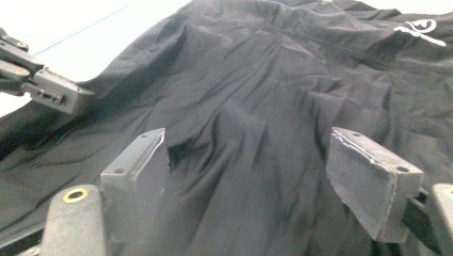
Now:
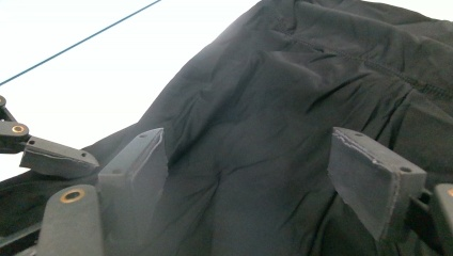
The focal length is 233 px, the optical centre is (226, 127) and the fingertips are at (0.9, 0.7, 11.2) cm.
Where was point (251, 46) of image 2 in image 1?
[186, 23]
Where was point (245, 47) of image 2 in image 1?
[181, 23]
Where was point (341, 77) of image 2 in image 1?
[244, 38]
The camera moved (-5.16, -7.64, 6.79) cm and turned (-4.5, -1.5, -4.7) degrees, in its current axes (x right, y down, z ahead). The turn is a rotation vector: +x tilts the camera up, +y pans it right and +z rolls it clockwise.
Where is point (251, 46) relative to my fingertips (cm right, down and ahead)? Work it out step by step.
In image 1: (186, 23)
Lens distortion: small
With the camera's turn undone = (186, 23) rotated by (4.5, 1.5, 4.7) degrees = (200, -2)
Disparity in x = 200 - 251 = -51 px
Pixels from centre = 200 - 226 = -26 px
Depth = (focal length * move right - pixels from centre * move ahead) / disparity = (233 * (-5.16) - (-26) * 6.79) / (-51) = (-1202.28 - (-176.54)) / (-51) = -1025.74 / (-51) = 20.1 cm
Right of the camera = (x - centre x) * depth / focal length = (251 - 226) * 20.1 / 233 = 2.2 cm
Down from the camera = (y - centre y) * depth / focal length = (46 - 127) * 20.1 / 233 = -7.0 cm
From the fingertips = (right, down, depth) - fingertips = (2.2, -7.0, 20.1) - (0.9, 0.7, 11.2) = (1.3, -7.7, 8.9) cm
Is that point where the fingertips would close? no
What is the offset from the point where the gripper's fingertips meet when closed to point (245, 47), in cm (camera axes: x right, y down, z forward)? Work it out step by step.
In image 1: (181, 23)
Lens distortion: small
With the camera's turn undone = (181, 23) rotated by (4.5, 1.5, 4.7) degrees = (195, -3)
Disparity in x = 195 - 245 = -50 px
Pixels from centre = 195 - 226 = -31 px
Depth = (focal length * move right - pixels from centre * move ahead) / disparity = (233 * (-5.16) - (-31) * 6.79) / (-50) = (-1202.28 - (-210.49)) / (-50) = -991.79 / (-50) = 19.8 cm
Right of the camera = (x - centre x) * depth / focal length = (245 - 226) * 19.8 / 233 = 1.6 cm
Down from the camera = (y - centre y) * depth / focal length = (47 - 127) * 19.8 / 233 = -6.8 cm
From the fingertips = (right, down, depth) - fingertips = (1.6, -6.8, 19.8) - (0.9, 0.7, 11.2) = (0.7, -7.5, 8.6) cm
Is that point where the fingertips would close? no
